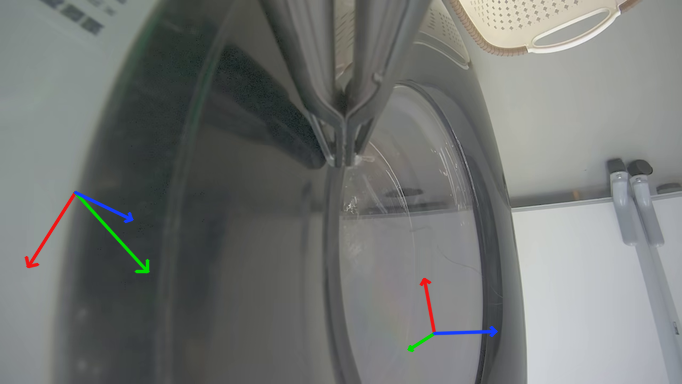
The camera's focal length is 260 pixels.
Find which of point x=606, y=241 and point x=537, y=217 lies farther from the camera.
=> Looks like point x=537, y=217.
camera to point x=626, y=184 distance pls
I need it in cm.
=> I'd say 84.3 cm.
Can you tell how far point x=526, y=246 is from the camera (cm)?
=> 103.9 cm, roughly.
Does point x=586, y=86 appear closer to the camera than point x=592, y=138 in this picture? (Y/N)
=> Y
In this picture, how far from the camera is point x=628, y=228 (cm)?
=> Close to 83.2 cm.
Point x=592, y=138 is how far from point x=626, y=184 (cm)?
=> It comes to 27.6 cm.
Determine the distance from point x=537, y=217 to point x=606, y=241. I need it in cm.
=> Somewhere around 22.6 cm.
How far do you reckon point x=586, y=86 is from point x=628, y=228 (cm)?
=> ~58.0 cm
